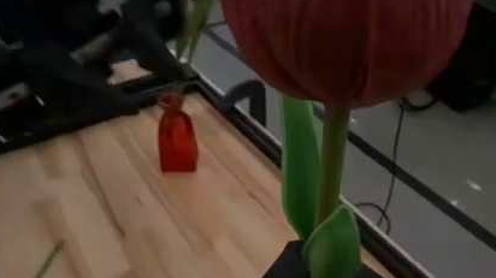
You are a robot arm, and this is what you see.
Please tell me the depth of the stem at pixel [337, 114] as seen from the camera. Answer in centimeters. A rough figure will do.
In camera coordinates, the stem at pixel [337, 114] has a depth of 8 centimeters.

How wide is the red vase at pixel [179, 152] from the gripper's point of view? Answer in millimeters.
A gripper closing on the red vase at pixel [179, 152] needs an opening of about 49 millimeters.

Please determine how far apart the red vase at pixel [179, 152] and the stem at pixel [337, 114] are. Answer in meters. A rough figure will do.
Going straight from the red vase at pixel [179, 152] to the stem at pixel [337, 114] covers 0.51 meters.

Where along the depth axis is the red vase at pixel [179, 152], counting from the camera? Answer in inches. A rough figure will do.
The red vase at pixel [179, 152] is at a depth of 22 inches.

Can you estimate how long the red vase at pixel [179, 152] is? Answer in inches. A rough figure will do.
The overall length of the red vase at pixel [179, 152] works out to 4 inches.

